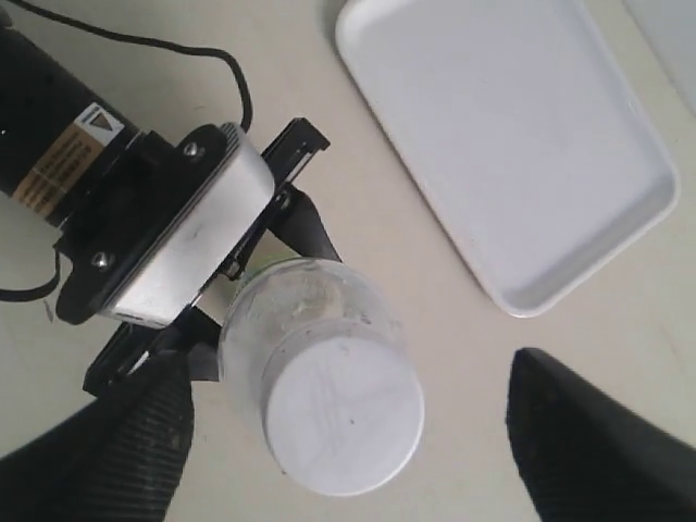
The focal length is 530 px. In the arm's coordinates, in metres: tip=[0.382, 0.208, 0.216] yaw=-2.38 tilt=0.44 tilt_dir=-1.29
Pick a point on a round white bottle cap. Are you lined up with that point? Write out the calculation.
Round white bottle cap: pixel (344, 408)
Spot straight below the gripper: (336, 373)
Error right in the image ≈ 0.002 m
Error up in the image ≈ -0.008 m
Image right, in the arm's axes = (cos(yaw), sin(yaw)) = (cos(-2.38), sin(-2.38)) = (-0.724, -0.690)
Image up, in the arm's axes = (-sin(yaw), cos(yaw)) = (0.690, -0.724)
Move = error right × image right + error up × image up = 0.002 × (-0.724, -0.690) + (-0.008) × (0.690, -0.724) = (-0.007, 0.004) m
Target = tip + move = (0.382, 0.208) + (-0.007, 0.004) = (0.375, 0.212) m
Length of the move = √((-0.007)² + 0.004²) = 0.008 m
Lined up (within 0.02 m)? 0.008 < 0.02, so yes
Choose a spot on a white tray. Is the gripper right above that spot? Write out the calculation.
White tray: pixel (504, 102)
Spot straight below the gripper: (336, 373)
Error right in the image ≈ 0.179 m
Error up in the image ≈ 0.150 m
Image right, in the arm's axes = (cos(yaw), sin(yaw)) = (cos(-2.38), sin(-2.38)) = (-0.724, -0.690)
Image up, in the arm's axes = (-sin(yaw), cos(yaw)) = (0.690, -0.724)
Move = error right × image right + error up × image up = 0.179 × (-0.724, -0.690) + 0.150 × (0.690, -0.724) = (-0.026, -0.232) m
Target = tip + move = (0.382, 0.208) + (-0.026, -0.232) = (0.356, -0.024) m
Length of the move = √((-0.026)² + (-0.232)²) = 0.233 m
Lined up (within 0.02 m)? 0.233 ≥ 0.02, so no
